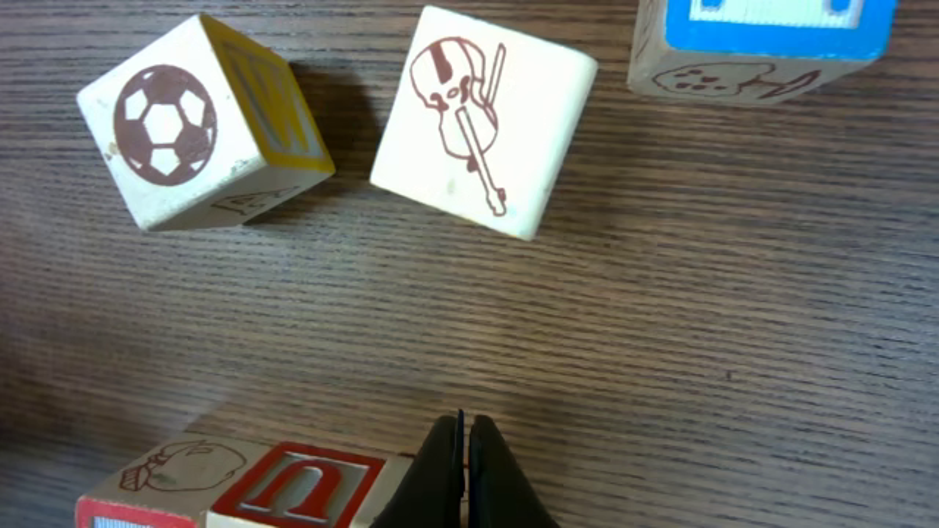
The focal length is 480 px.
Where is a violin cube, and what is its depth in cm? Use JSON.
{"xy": [493, 88], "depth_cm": 7.4}
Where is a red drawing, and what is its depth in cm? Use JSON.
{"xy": [719, 79], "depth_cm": 8.1}
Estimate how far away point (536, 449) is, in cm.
11.2
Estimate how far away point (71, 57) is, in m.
0.120
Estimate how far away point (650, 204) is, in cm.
10.1
